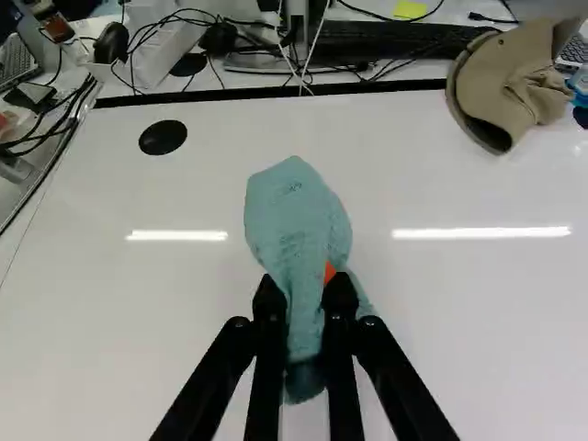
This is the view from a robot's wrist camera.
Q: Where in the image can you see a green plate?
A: Not in the image.
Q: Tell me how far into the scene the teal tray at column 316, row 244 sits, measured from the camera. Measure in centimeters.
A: Not in this picture.
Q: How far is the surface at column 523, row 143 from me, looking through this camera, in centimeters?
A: 35.6 centimetres.
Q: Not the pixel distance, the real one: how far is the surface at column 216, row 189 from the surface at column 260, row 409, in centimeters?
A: 31.3 centimetres.
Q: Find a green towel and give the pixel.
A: column 291, row 216
